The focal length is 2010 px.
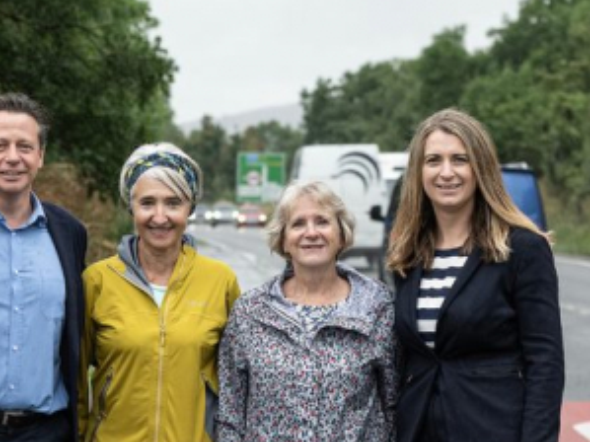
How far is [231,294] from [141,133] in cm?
2059

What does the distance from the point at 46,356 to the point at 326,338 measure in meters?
0.79

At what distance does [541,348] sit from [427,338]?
0.32 m

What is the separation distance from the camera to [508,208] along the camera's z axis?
5.73 metres

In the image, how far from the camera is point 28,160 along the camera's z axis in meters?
5.64

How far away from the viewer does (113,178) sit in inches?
1016

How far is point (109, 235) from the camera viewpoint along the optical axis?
23.8 metres

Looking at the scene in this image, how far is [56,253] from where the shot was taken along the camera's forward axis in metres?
5.70

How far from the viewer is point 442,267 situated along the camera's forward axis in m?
5.71

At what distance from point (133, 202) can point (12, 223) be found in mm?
357

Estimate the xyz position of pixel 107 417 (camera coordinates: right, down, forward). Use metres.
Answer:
(-0.53, 0.56, 5.71)

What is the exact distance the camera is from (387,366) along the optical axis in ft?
18.7

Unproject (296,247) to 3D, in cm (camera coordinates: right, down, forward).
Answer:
(1, 8, 575)

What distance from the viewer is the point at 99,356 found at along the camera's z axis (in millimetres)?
5740

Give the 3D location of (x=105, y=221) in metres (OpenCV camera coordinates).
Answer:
(-2.22, 0.01, 23.50)

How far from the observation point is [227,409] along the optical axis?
5.70 meters

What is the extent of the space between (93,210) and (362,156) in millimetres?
17693

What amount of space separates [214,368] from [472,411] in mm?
764
